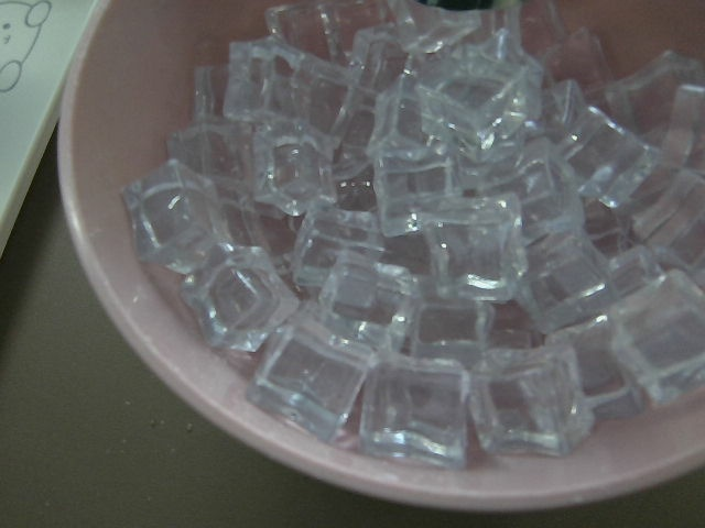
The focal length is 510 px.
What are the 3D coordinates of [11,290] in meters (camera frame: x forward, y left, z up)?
(0.217, 0.145, -0.010)

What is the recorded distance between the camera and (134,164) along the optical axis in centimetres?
15.0

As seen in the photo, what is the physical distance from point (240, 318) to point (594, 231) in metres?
0.112

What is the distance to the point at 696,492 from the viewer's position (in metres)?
0.177

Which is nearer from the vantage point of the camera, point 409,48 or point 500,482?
point 500,482

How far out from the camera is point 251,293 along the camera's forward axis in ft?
0.464

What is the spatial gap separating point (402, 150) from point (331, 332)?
65mm

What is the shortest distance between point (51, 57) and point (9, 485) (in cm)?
20.0

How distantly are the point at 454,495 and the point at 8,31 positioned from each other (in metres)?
0.310

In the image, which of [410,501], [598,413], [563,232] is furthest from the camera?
[563,232]

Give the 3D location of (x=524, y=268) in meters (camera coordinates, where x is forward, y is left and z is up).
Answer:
(0.146, -0.049, -0.001)

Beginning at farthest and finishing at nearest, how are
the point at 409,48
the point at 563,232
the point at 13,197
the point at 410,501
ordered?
the point at 13,197 → the point at 409,48 → the point at 563,232 → the point at 410,501

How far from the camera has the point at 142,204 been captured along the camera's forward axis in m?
0.139

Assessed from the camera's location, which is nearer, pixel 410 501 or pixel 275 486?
pixel 410 501

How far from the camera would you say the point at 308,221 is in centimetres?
16.5

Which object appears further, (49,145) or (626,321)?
(49,145)

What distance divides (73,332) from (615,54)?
0.755ft

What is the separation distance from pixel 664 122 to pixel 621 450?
0.351ft

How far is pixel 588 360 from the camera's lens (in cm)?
13.2

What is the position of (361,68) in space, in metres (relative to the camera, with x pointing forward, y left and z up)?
(0.183, -0.003, 0.071)

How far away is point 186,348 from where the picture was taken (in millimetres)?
122

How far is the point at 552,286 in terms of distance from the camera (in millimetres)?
145

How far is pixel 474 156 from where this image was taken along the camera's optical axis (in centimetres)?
16.2
